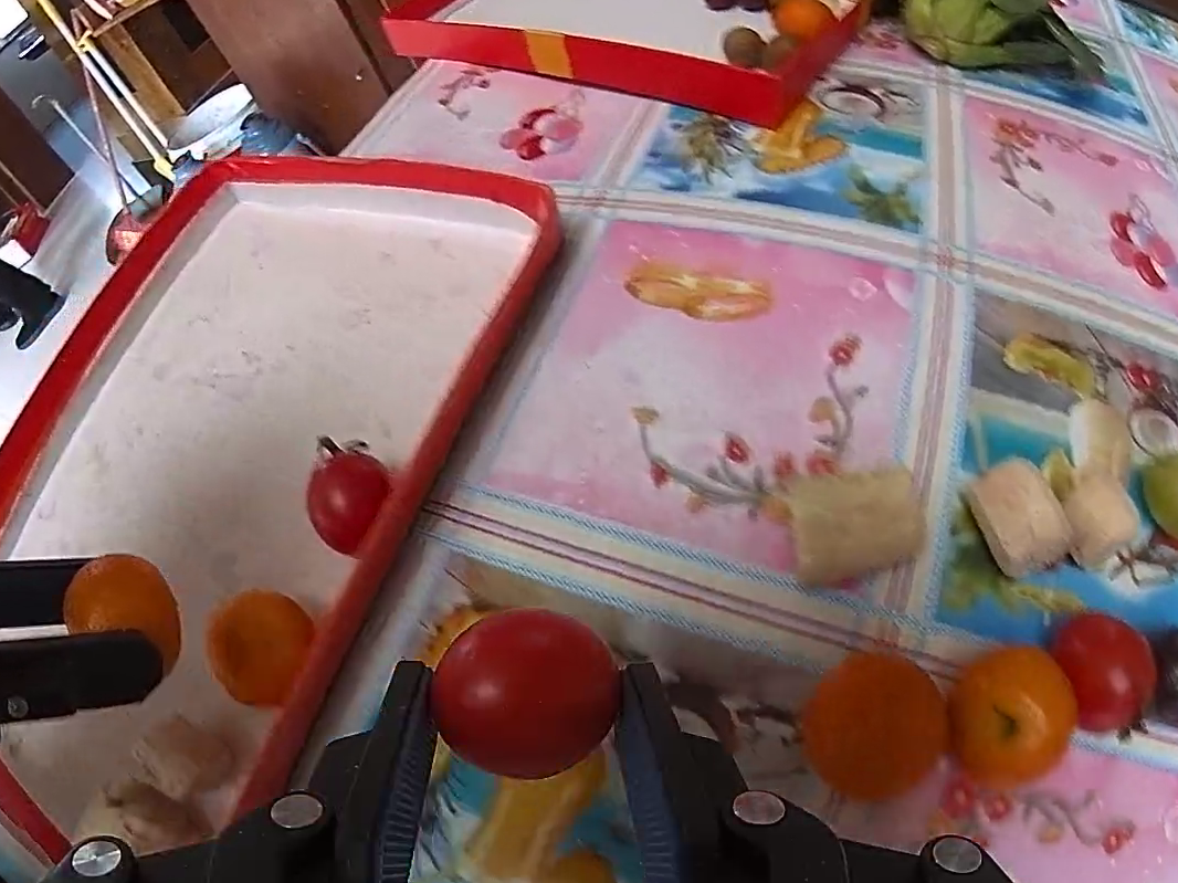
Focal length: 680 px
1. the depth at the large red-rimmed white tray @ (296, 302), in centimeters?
~27.3 centimeters
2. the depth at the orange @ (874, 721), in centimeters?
~13.3 centimeters
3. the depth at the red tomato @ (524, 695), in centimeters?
~10.4 centimeters
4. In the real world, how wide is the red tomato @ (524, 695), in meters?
~0.031 meters
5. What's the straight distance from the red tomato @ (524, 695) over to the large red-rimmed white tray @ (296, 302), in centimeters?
~22.8 centimeters
